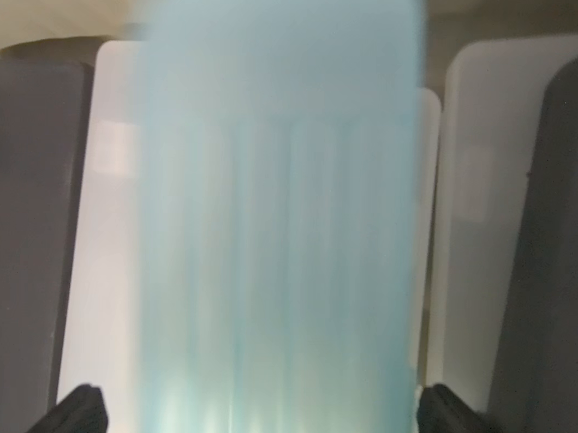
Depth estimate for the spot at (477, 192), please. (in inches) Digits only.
5.1
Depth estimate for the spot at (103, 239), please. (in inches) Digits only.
5.7
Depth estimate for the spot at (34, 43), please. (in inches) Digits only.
6.1
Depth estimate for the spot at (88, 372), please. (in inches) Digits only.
5.8
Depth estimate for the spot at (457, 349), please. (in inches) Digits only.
5.1
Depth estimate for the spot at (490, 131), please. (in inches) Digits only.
5.0
